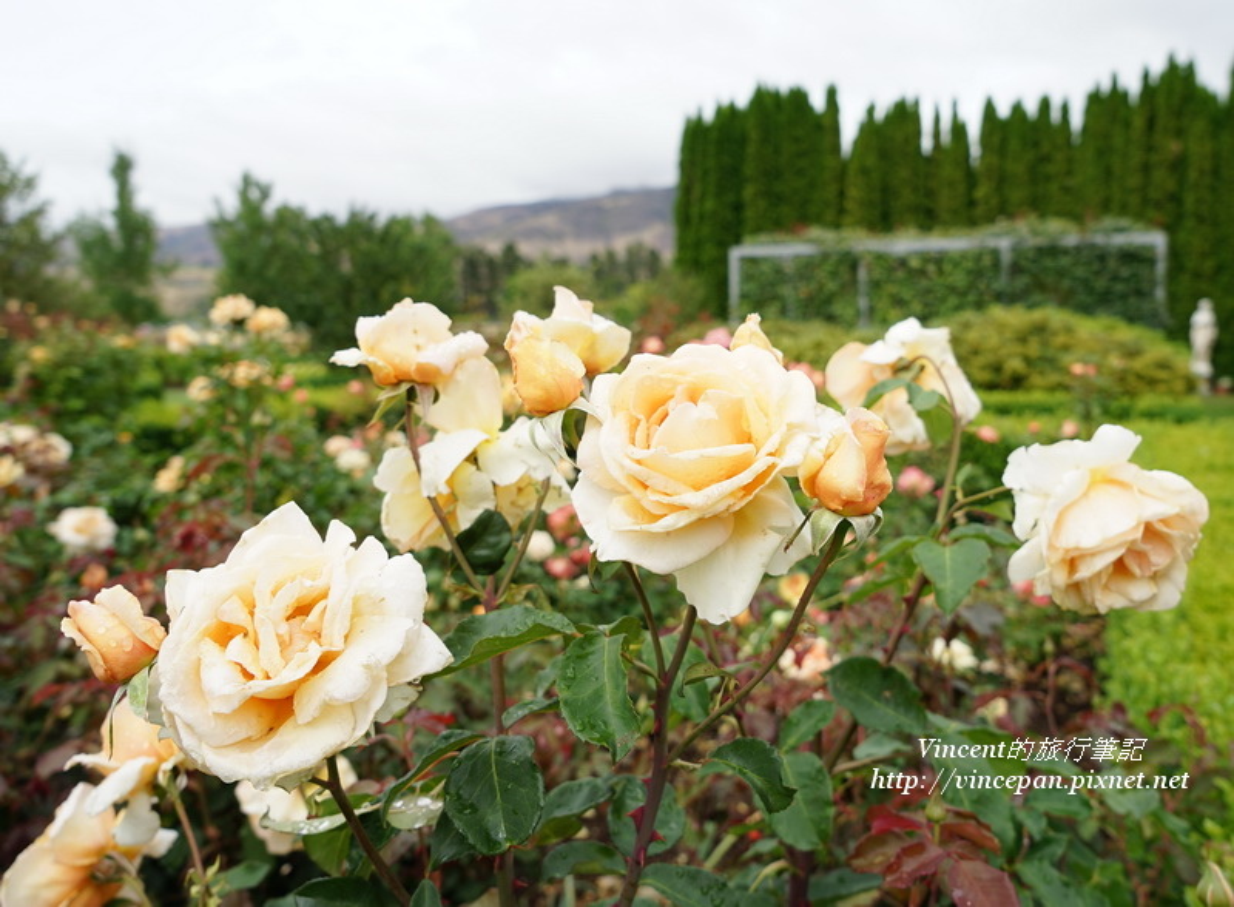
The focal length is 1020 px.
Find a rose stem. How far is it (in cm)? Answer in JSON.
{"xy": [920, 576], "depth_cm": 45.5}
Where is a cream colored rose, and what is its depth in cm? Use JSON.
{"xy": [290, 648], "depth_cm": 38.2}
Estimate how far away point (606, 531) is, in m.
0.38
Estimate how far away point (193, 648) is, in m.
0.38
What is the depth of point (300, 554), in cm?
38.7
